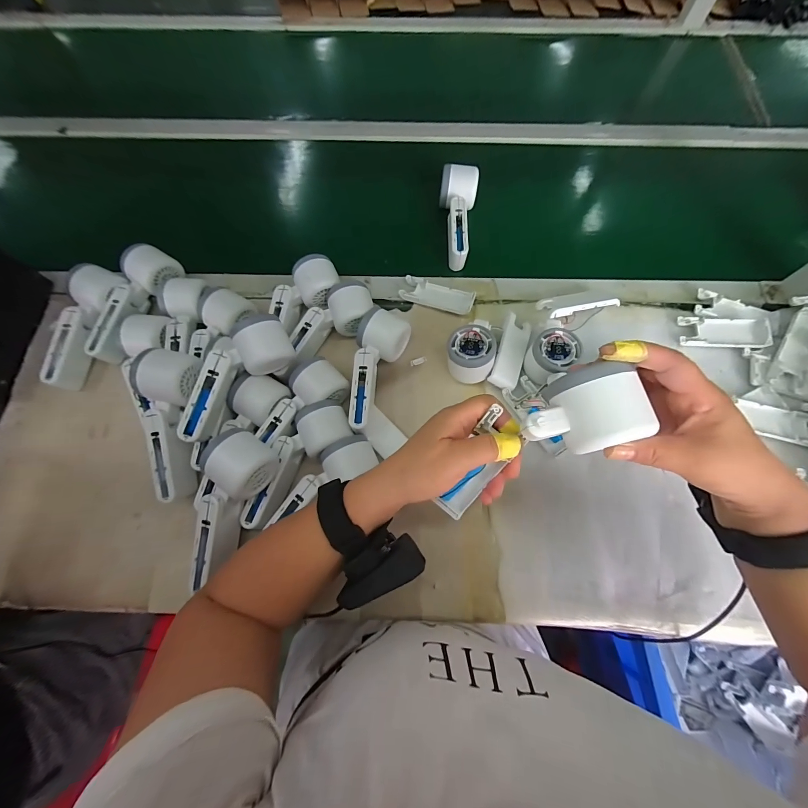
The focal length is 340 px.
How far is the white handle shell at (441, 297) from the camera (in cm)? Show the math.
Edge pixels: (400, 289), (472, 309)
True span ≈ 11.0 cm
Apparent span = √((472 − 400)² + (309 − 289)²) = 75 px
Distance from the camera = focal length × true span ÷ apparent span = 340 × 11.0 ÷ 75 = 49.9 cm
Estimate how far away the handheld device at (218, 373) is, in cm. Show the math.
Edge pixels: (177, 433), (287, 334)
True span ≈ 17.2 cm
Apparent span = √((287 − 177)² + (433 − 334)²) = 148 px
Distance from the camera = focal length × true span ÷ apparent span = 340 × 17.2 ÷ 148 = 39.5 cm
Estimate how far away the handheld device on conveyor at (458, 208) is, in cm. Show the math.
Edge pixels: (462, 164), (449, 268)
True span ≈ 16.1 cm
Apparent span = √((462 − 449)² + (268 − 164)²) = 105 px
Distance from the camera = focal length × true span ÷ apparent span = 340 × 16.1 ÷ 105 = 52.1 cm
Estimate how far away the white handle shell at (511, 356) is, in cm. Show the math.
Edge pixels: (515, 315), (494, 386)
True span ≈ 10.0 cm
Apparent span = √((515 − 494)² + (386 − 315)²) = 74 px
Distance from the camera = focal length × true span ÷ apparent span = 340 × 10.0 ÷ 74 = 45.9 cm
